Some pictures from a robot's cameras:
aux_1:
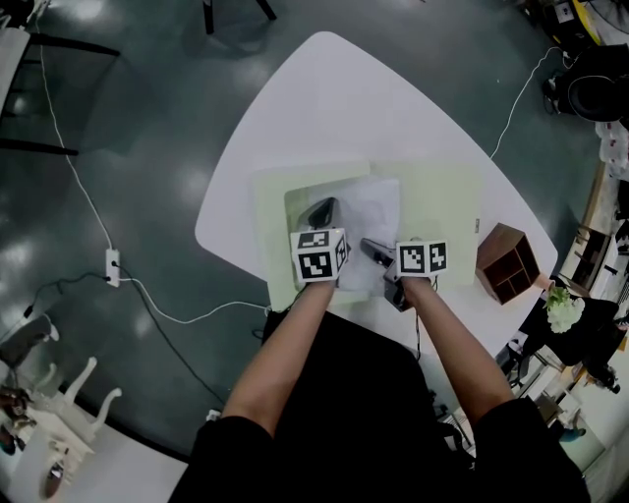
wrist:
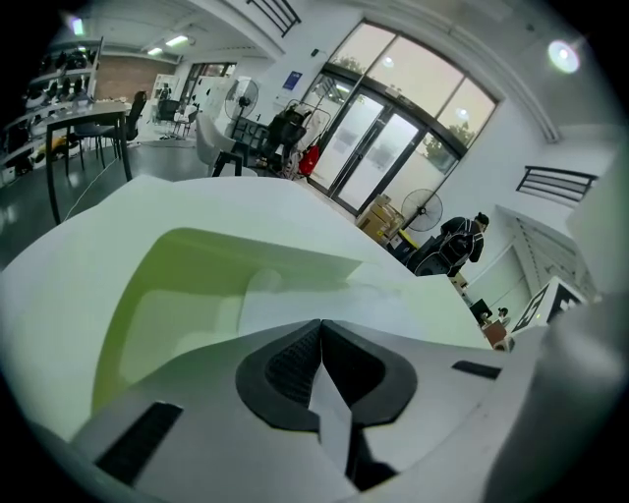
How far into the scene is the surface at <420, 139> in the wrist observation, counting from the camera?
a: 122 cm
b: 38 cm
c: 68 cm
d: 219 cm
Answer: d
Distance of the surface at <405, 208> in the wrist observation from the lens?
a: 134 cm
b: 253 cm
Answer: b
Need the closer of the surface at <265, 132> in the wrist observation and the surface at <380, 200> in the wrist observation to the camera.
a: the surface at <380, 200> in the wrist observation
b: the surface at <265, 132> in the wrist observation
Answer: b
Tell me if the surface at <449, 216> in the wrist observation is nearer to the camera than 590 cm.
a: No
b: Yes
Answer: b
